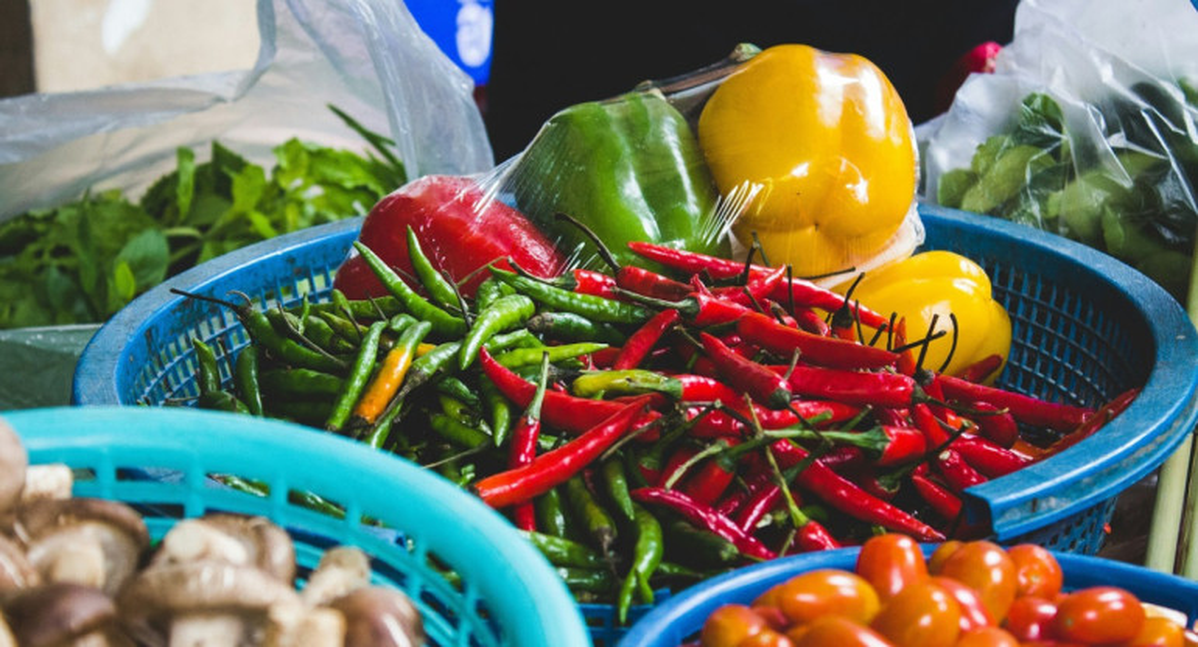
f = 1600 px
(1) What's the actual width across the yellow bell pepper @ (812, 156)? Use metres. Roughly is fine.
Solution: 0.08
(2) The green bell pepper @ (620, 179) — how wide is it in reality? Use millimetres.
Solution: 77
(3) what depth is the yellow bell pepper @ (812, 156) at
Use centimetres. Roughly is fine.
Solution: 67
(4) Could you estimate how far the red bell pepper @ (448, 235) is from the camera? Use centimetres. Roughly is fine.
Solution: 67
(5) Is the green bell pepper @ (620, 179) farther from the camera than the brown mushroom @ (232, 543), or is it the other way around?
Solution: green bell pepper
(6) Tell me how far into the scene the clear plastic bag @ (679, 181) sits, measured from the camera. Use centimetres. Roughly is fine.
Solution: 68
